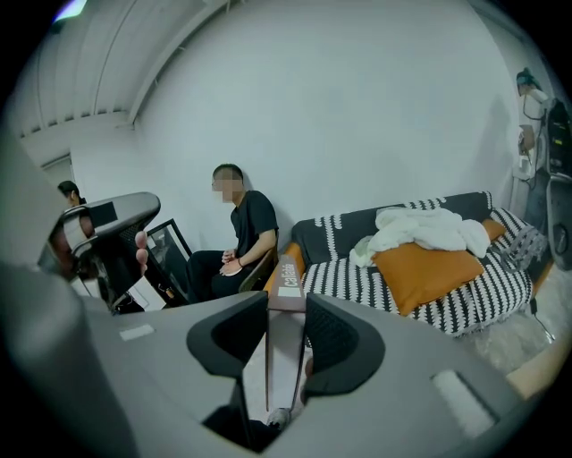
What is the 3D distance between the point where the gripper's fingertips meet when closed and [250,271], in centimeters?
75.8

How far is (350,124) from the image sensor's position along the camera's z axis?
0.61 meters

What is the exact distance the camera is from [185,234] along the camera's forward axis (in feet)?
5.26

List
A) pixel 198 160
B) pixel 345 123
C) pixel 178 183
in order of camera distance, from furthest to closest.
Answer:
pixel 178 183, pixel 198 160, pixel 345 123

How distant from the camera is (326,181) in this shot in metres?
0.80

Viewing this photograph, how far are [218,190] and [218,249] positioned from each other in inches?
34.62

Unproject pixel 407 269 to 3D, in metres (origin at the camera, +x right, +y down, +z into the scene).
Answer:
(0.516, 0.180, 0.464)

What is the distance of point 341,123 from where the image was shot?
62.5 cm

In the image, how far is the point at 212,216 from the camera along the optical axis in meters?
1.26

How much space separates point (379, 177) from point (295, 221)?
619 mm

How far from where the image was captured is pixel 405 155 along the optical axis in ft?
1.90

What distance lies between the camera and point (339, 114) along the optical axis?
60.5 cm

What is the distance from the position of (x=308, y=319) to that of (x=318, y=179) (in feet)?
2.72

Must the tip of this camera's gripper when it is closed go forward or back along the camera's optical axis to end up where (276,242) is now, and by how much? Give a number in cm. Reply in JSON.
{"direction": "forward", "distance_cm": 71.0}

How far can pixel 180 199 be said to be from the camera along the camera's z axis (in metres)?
1.34

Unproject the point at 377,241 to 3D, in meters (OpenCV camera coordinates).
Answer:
(0.471, 0.074, 0.643)

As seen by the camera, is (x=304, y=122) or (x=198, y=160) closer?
(x=304, y=122)

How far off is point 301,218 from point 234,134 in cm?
78.1

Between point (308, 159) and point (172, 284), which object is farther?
point (172, 284)

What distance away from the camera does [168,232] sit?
3.528 feet

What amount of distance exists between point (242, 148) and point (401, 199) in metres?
1.10

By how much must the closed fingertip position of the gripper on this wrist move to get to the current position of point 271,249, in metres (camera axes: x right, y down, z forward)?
(-0.086, 0.067, 0.656)

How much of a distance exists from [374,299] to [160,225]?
1671mm

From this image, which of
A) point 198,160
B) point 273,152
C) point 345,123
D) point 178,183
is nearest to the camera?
point 345,123

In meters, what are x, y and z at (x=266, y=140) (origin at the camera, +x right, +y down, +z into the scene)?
(-0.136, -0.563, 0.796)

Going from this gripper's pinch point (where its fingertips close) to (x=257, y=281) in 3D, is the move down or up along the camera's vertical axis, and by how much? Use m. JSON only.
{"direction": "down", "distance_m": 0.263}

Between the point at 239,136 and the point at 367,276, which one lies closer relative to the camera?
the point at 367,276
